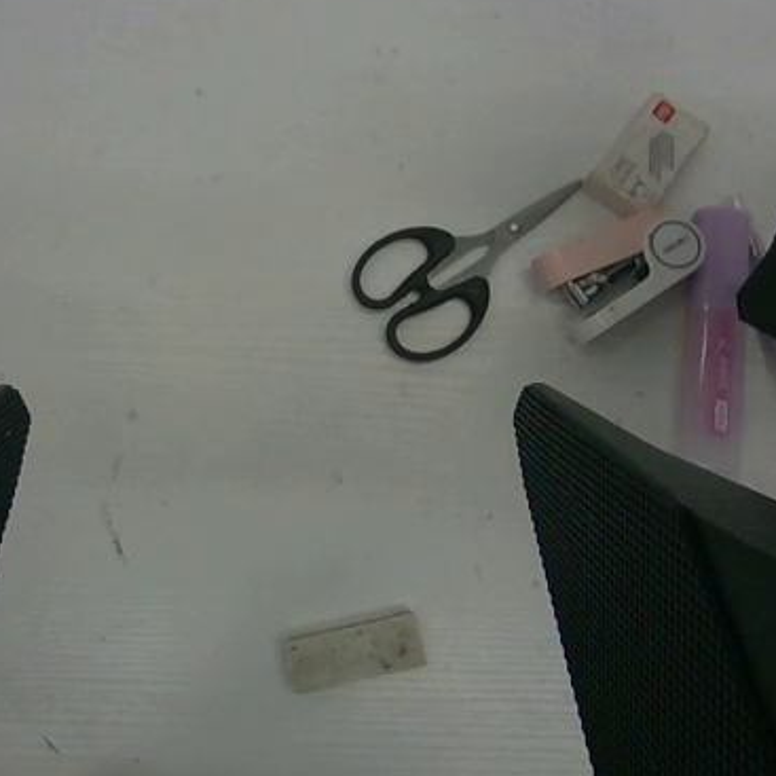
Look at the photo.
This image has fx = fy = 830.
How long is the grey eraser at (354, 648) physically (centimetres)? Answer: approx. 5.6 centimetres
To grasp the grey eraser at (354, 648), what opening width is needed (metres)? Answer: approx. 0.023 metres
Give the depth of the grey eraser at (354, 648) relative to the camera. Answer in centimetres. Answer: approx. 32.5 centimetres
